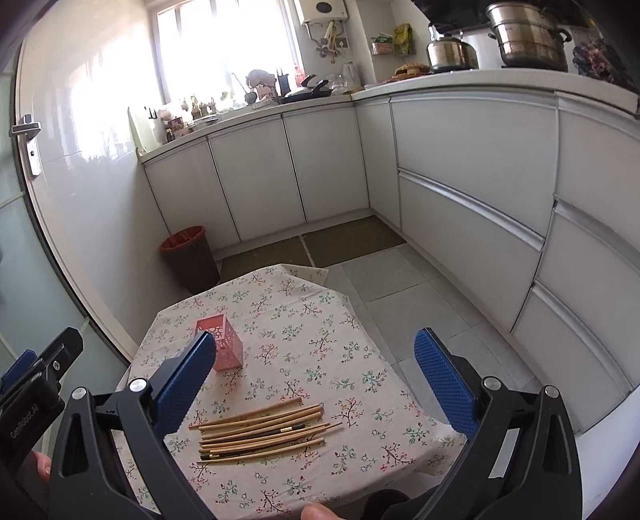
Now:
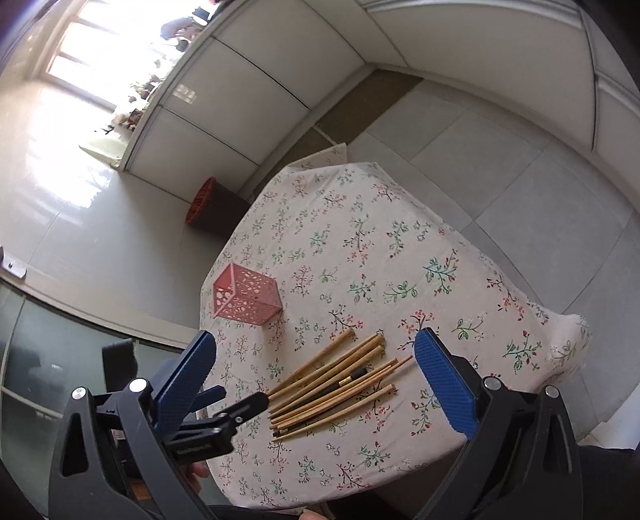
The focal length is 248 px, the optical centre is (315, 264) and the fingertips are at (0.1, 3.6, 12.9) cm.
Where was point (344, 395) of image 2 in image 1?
[281, 439]
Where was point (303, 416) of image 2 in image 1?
[238, 448]
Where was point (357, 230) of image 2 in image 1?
[323, 337]
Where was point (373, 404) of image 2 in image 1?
[304, 449]
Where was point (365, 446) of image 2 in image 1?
[291, 478]
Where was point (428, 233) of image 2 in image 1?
[371, 355]
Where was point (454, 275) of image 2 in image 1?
[381, 383]
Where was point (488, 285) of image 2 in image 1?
[401, 394]
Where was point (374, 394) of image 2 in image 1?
[307, 442]
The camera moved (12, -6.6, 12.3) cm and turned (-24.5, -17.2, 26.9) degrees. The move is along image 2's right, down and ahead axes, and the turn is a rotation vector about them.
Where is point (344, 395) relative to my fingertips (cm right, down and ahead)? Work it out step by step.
Match in image 1: (281, 439)
Lens distortion: too large to triangulate
Depth ≈ 28.1 cm
Right of the camera ≈ 3.6 cm
Down from the camera ≈ 16.6 cm
Offset = (right, down, depth) - fingertips = (3.6, 16.6, 28.1) - (0.1, 3.6, 12.9) = (3.5, 13.0, 15.2) cm
Between the fingers? no
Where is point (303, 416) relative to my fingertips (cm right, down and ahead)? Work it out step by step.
Match in image 1: (238, 448)
Lens distortion: too large to triangulate
Depth ≈ 30.6 cm
Right of the camera ≈ -1.7 cm
Down from the camera ≈ 21.8 cm
Offset = (right, down, depth) - fingertips = (-1.7, 21.8, 30.6) - (0.1, 3.6, 12.9) = (-1.8, 18.2, 17.7) cm
Between the fingers? no
